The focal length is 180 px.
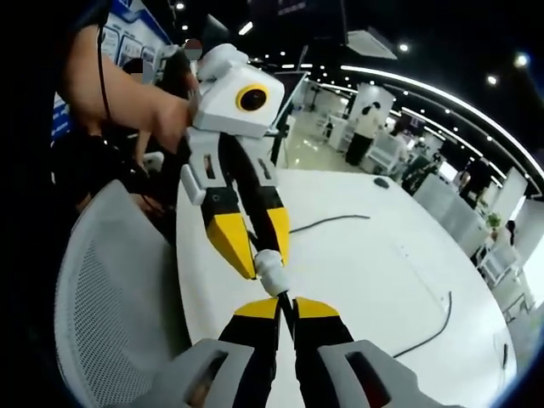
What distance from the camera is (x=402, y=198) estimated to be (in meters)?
0.84

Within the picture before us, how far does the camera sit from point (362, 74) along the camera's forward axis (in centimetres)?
384.6

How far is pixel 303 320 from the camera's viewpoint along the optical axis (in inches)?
2.97

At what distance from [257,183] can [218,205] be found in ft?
0.14

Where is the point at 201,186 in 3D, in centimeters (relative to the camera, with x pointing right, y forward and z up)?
(-5.6, 12.0, 1.8)

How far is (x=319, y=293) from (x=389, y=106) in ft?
19.34

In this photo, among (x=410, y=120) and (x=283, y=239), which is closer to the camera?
(x=283, y=239)

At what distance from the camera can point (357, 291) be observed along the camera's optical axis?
33.1 cm

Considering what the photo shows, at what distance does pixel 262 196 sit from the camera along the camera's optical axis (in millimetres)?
147

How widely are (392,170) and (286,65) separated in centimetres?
438.5

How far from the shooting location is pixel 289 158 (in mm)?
2890

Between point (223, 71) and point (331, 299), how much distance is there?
1.225ft

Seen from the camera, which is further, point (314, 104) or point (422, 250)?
point (314, 104)

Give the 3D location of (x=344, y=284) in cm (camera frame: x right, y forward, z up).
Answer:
(13.7, 34.0, -15.4)

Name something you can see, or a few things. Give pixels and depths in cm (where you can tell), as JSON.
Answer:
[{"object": "gland", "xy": [272, 274], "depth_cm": 11.5}, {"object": "mesh chair", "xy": [103, 288]}]

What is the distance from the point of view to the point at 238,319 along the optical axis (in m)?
0.07

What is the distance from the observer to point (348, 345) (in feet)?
0.16

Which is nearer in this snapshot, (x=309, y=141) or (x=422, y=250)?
(x=422, y=250)
